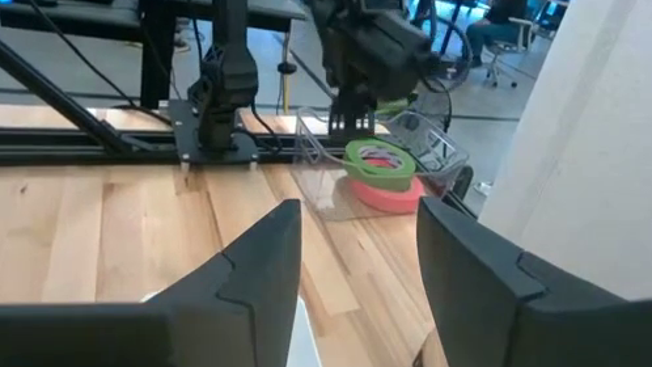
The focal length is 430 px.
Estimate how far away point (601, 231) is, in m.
0.247
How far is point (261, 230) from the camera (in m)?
0.085
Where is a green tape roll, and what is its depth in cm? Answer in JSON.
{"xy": [385, 178], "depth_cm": 66.0}
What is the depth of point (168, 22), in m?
1.076
